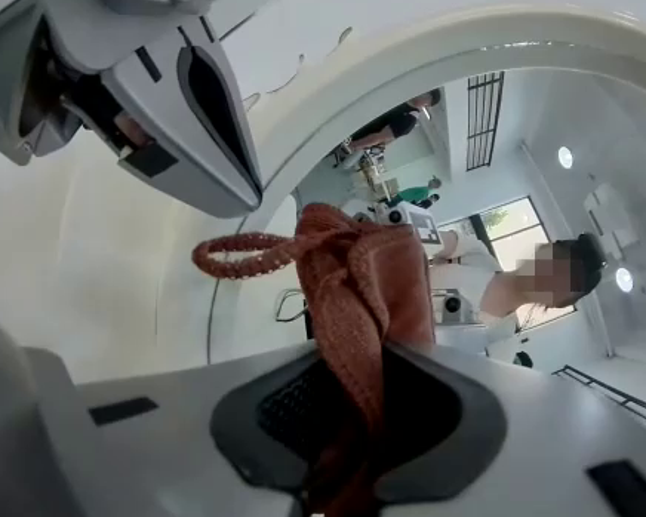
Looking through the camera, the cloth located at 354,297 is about 96 millimeters away.
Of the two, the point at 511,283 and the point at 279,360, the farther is the point at 511,283.
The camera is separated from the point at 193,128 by 78 millimeters.
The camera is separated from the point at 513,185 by 4409 millimeters.
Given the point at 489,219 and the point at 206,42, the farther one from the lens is the point at 489,219.
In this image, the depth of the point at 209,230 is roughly 213 millimeters.
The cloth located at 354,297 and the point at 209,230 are 176 millimeters apart.
